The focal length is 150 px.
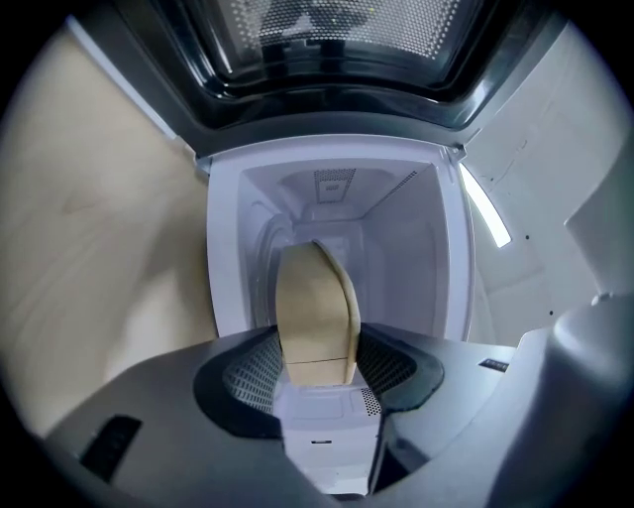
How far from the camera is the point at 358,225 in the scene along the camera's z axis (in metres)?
0.359

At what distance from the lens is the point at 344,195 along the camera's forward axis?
0.266m

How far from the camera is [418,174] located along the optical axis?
4.94 inches

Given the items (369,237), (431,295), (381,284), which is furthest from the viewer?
(369,237)

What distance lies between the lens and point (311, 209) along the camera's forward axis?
1.049ft

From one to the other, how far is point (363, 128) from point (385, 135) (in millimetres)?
21

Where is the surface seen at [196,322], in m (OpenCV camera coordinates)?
(-0.106, 0.061, 0.102)

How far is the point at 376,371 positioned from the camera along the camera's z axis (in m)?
0.065

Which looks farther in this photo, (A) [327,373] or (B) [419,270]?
(B) [419,270]

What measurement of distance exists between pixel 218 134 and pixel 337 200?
0.244 metres

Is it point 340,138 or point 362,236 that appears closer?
point 340,138

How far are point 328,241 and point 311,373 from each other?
0.994ft

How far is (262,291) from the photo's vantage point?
139 millimetres

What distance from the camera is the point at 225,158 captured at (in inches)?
4.19

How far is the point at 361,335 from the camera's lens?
8.3 cm

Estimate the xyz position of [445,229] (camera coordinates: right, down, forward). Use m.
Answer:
(0.112, -0.020, 0.108)

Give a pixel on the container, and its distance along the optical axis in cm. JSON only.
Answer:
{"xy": [315, 298], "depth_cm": 8.7}

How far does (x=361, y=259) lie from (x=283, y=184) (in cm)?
26.7
